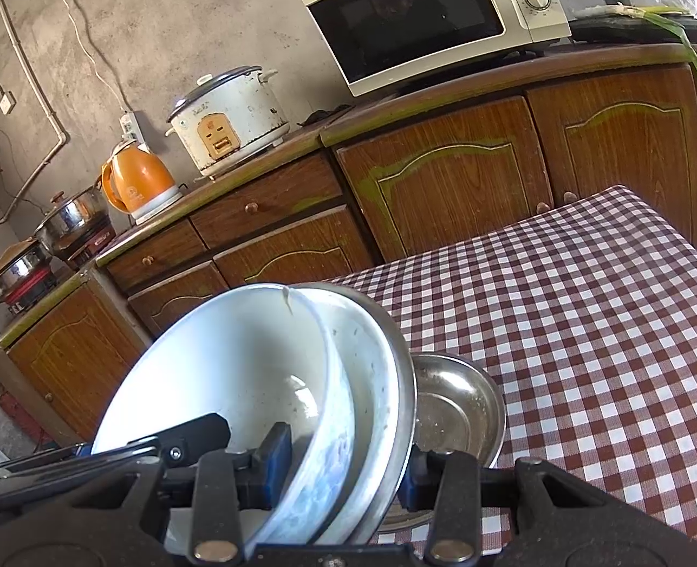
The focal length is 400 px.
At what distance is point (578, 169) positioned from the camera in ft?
2.116

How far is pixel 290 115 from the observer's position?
3.929 feet

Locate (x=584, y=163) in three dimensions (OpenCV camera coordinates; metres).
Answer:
(0.435, -0.236, 0.636)

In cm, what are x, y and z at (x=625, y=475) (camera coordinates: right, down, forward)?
(23.2, 14.7, 24.6)

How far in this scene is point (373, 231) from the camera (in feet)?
2.697

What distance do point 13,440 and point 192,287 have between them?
1.571 metres

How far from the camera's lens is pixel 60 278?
1243mm

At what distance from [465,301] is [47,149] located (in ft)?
6.189

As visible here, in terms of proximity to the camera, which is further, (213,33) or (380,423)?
(213,33)

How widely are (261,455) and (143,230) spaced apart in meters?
1.000

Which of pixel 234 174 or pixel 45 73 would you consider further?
pixel 45 73

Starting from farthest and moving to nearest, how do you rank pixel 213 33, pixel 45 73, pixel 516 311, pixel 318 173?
pixel 45 73 → pixel 213 33 → pixel 318 173 → pixel 516 311

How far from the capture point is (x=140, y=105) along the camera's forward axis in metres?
1.259

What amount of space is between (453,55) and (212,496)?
2.610 feet

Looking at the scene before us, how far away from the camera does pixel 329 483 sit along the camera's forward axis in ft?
0.311

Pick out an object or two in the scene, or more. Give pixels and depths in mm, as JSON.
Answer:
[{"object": "table", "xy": [603, 336], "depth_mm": 381}, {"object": "steel plate", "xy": [456, 406], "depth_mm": 386}]

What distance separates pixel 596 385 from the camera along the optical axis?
1.094 feet

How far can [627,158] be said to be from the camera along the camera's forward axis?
1.974 ft
